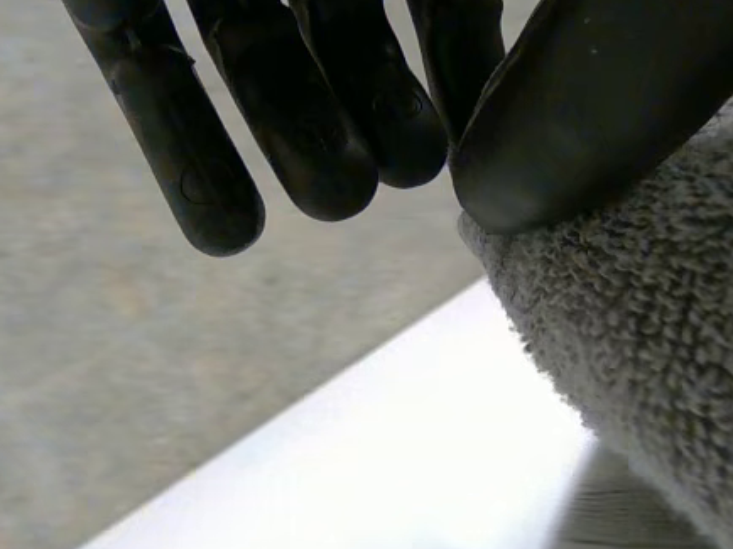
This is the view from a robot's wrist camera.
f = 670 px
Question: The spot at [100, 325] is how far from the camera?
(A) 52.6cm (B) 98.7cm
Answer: (A) 52.6cm

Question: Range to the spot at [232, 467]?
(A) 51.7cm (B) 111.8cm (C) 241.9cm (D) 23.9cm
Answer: (A) 51.7cm

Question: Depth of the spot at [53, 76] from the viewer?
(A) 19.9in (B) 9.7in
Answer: (A) 19.9in

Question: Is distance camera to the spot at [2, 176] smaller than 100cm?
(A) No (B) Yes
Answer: (B) Yes

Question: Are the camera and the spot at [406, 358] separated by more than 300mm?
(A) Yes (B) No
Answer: (A) Yes

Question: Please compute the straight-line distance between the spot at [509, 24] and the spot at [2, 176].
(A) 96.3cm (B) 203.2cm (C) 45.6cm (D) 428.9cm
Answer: (C) 45.6cm

